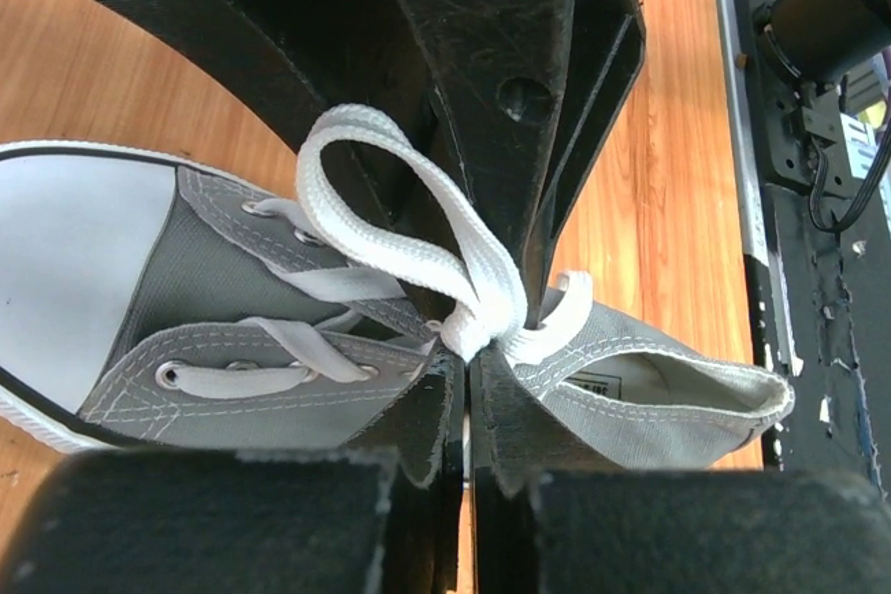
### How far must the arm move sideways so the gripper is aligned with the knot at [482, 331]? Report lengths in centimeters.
0.3 cm to the right

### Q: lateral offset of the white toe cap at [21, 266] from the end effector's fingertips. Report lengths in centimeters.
10.9 cm to the left

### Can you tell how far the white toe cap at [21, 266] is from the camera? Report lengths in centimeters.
Roughly 14.2 cm

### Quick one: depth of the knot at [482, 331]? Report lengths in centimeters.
Roughly 12.4 cm

